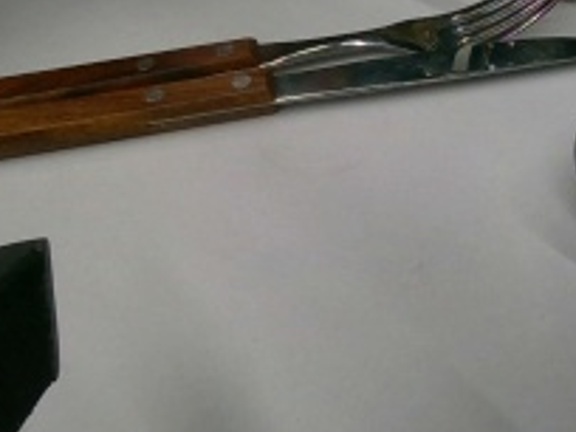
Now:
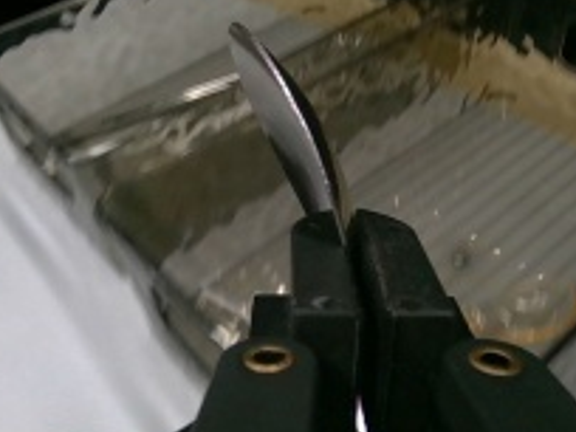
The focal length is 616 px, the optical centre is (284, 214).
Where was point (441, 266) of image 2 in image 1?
out of view
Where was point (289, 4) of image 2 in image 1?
out of view
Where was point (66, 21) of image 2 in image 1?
out of view
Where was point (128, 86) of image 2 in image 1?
out of view
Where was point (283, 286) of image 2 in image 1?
out of view
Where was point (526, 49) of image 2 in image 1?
out of view
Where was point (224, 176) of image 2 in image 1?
out of view
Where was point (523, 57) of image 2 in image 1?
out of view
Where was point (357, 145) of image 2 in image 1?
out of view
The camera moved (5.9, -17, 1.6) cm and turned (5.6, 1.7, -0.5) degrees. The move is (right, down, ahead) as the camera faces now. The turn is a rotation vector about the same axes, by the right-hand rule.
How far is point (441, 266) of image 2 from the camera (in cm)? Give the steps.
In image 1: out of view, so can't triangulate
Depth by eye ≈ 28.0 cm
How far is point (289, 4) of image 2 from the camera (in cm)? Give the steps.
In image 1: out of view, so can't triangulate
Depth by eye ≈ 47.8 cm
